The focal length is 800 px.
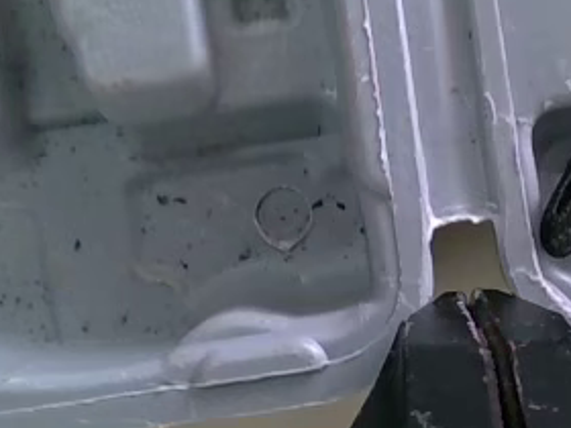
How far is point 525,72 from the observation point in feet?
0.316

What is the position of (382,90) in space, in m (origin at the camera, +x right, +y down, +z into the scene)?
(0.011, -0.014, 0.095)

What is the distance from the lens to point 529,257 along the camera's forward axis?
9.5 centimetres

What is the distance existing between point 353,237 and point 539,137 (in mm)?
27

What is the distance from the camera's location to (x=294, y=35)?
10.2 centimetres

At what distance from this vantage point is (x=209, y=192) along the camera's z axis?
0.110 metres

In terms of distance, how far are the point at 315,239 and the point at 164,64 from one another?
29 mm

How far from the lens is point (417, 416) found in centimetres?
6.8

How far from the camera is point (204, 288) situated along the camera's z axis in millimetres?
107

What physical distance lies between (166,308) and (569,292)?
5.2 cm

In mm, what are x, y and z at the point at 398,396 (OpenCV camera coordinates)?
(11, 17, 74)

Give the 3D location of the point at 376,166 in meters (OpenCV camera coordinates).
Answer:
(0.011, -0.006, 0.095)

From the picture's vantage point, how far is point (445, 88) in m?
0.096

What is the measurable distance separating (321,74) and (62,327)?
0.046 metres

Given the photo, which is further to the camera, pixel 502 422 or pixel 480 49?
pixel 480 49

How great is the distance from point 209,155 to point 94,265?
2.1cm

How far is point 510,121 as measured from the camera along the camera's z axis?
3.78 inches

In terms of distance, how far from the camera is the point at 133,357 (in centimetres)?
10.2

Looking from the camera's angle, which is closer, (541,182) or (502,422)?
(502,422)
